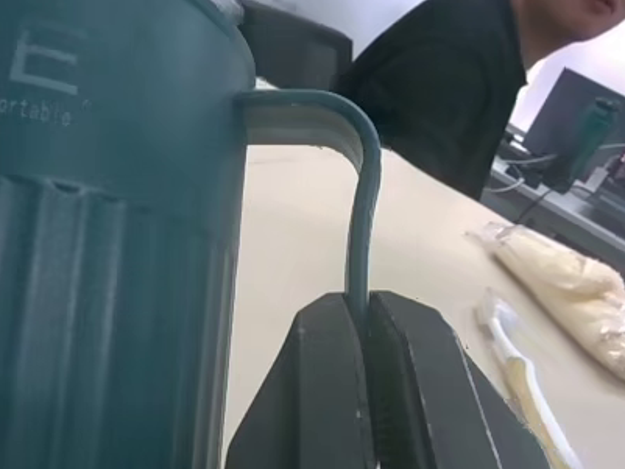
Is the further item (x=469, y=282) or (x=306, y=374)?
(x=469, y=282)

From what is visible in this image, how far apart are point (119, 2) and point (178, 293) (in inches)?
1.76

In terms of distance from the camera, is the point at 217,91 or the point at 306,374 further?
the point at 217,91

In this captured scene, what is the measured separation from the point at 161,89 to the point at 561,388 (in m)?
0.326

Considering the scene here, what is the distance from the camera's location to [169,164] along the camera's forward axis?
98 mm

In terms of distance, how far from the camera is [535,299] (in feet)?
1.512

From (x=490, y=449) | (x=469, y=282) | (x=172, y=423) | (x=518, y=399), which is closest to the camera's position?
(x=490, y=449)

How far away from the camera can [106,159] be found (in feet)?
0.289

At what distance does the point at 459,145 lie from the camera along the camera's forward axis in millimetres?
904

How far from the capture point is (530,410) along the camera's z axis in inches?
11.27

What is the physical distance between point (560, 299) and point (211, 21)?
38.1 cm

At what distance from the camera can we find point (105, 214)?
0.086m

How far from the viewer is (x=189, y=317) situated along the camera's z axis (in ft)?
0.311

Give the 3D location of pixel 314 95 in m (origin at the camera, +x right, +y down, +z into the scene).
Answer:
(0.000, -0.024, 0.111)

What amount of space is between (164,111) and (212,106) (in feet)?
0.037

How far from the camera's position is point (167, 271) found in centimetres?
9.2

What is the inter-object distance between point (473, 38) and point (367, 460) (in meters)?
0.910

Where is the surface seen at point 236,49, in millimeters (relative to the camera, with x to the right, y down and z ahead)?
(-14, -34, 117)

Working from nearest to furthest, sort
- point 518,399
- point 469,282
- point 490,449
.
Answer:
point 490,449 → point 518,399 → point 469,282

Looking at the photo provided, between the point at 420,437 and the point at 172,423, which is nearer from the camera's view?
the point at 420,437

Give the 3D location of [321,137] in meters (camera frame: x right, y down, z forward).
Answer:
(0.002, -0.018, 0.116)

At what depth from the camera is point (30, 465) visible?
7.6cm

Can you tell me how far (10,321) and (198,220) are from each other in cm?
3.4
